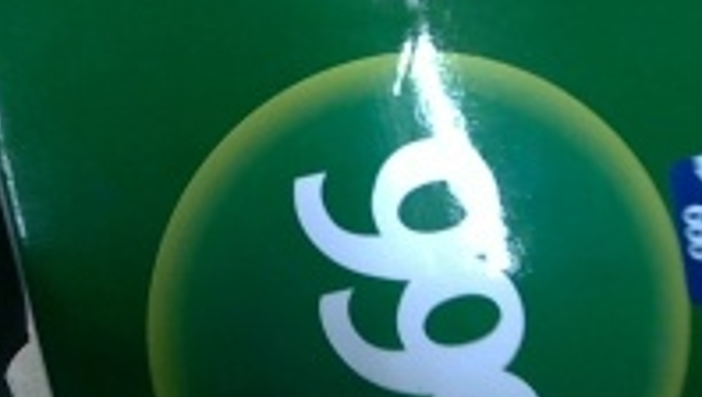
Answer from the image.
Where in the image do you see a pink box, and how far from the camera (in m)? pink box not found
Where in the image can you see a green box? (405, 246)
